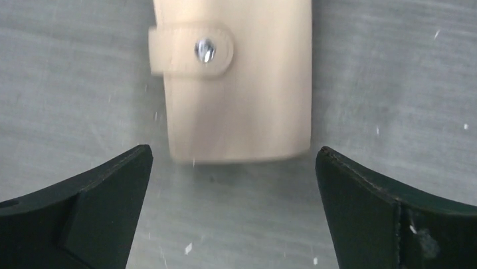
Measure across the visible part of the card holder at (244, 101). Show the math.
True size ≈ 7.6 cm
Edge pixels: (150, 58), (311, 58)
Size in the image = 311 − 150 = 161 px
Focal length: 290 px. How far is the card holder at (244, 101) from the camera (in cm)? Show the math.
Distance from the camera = focal length × true size / size in the image = 290 × 7.6 / 161 = 13.7 cm
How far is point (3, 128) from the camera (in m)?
0.176
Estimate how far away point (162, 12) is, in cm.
13.2
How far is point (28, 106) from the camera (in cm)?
17.2
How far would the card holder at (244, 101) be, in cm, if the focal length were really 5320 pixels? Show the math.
Distance from the camera = focal length × true size / size in the image = 5320 × 7.6 / 161 = 251.1 cm
